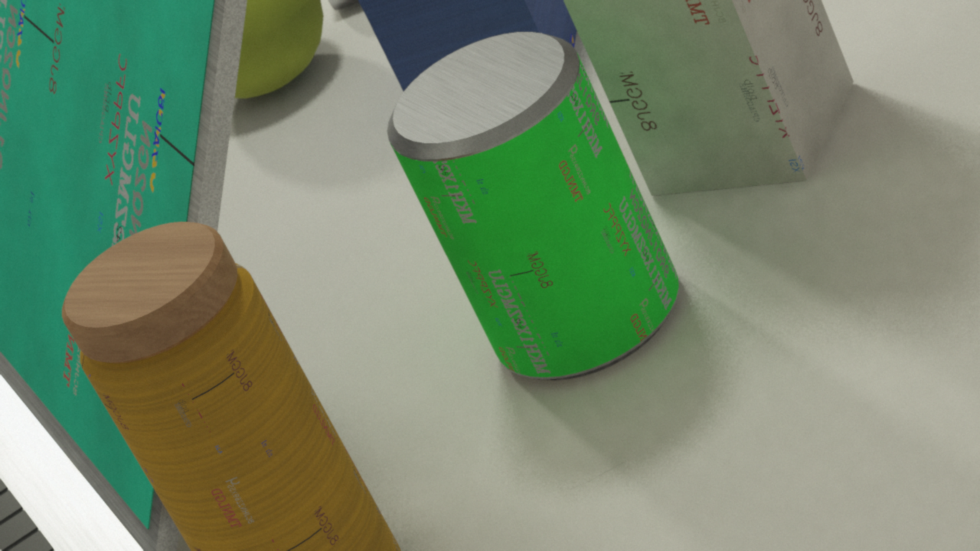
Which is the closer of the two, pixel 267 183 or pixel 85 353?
pixel 85 353

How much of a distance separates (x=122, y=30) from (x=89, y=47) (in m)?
0.036

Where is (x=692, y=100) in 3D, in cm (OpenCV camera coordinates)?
(7.7, -6.6, 113.6)

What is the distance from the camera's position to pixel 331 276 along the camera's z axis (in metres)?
1.225

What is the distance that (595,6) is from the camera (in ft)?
3.686

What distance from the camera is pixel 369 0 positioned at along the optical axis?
125.0 cm

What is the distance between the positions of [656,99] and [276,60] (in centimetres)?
26.0

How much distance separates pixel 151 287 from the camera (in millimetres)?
961

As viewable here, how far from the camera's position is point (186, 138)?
1.054 m

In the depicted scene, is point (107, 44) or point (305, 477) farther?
point (107, 44)

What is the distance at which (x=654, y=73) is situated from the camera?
113.4 centimetres

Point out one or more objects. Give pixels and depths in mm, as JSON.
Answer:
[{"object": "jar", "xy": [216, 399], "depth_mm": 963}]

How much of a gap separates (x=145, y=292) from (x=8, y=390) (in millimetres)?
287

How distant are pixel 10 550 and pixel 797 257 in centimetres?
31.5

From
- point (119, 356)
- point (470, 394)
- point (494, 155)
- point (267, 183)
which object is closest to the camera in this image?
point (119, 356)

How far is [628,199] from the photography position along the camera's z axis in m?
1.078

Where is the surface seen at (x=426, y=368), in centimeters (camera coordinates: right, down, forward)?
(-2.4, 3.5, 114.2)

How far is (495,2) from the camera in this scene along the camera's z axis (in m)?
1.245
